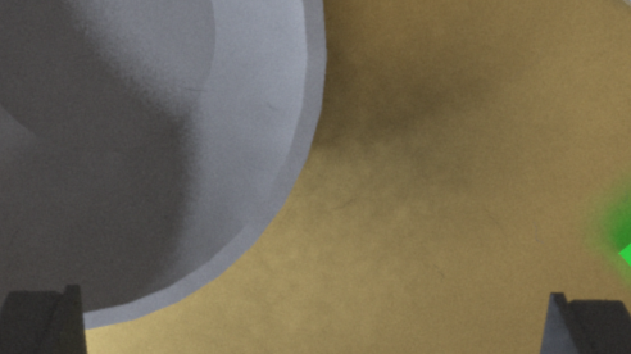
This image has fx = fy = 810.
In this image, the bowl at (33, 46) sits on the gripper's left.
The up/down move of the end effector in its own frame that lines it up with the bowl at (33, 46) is 0.6 inches up.
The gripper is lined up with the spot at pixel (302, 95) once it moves 0.1 inches left and 0.8 inches up.
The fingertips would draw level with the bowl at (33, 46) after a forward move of 2.8 inches.
